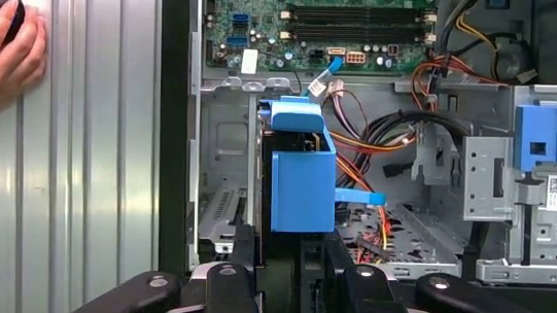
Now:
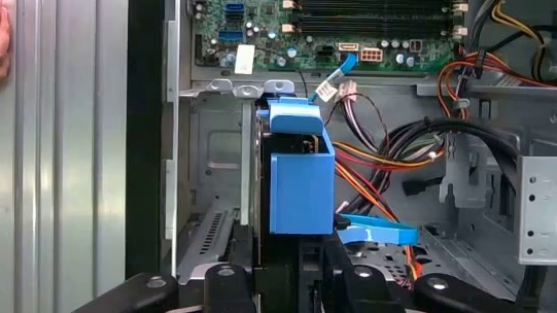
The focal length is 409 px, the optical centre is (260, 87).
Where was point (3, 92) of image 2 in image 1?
[39, 88]
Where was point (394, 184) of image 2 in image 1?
[375, 166]
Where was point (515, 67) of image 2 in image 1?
[476, 68]
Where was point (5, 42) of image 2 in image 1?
[42, 46]
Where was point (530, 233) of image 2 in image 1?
[472, 196]
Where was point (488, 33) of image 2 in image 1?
[454, 39]
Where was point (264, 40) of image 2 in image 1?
[265, 45]
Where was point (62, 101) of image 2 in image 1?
[91, 97]
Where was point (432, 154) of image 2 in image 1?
[405, 140]
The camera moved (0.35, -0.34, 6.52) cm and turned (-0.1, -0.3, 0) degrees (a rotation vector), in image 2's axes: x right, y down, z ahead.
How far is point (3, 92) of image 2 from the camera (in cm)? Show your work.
Match in image 1: (39, 88)
Lens distortion: small
With the camera's turn undone = (39, 88) rotated by (0.1, 0.3, 0) degrees = (42, 87)
Shift in x = 42 − 3 = 39 px
Pixels from centre = 42 − 260 = -218 px
Depth = (focal length × move right − pixels from centre × move ahead) ÷ shift = (409 × 0.35 − (-218) × 6.52) ÷ 39 = (143.15 − (-1421.36)) ÷ 39 = 1564.51 ÷ 39 = 40.1 cm
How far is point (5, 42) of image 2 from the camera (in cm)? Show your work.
Match in image 1: (42, 46)
Lens distortion: small
With the camera's turn undone = (42, 46) rotated by (0.1, 0.3, 0) degrees = (45, 45)
Shift in x = 45 − 5 = 40 px
Pixels from centre = 45 − 260 = -215 px
Depth = (focal length × move right − pixels from centre × move ahead) ÷ shift = (409 × 0.35 − (-215) × 6.52) ÷ 40 = (143.15 − (-1401.8)) ÷ 40 = 1544.95 ÷ 40 = 38.6 cm
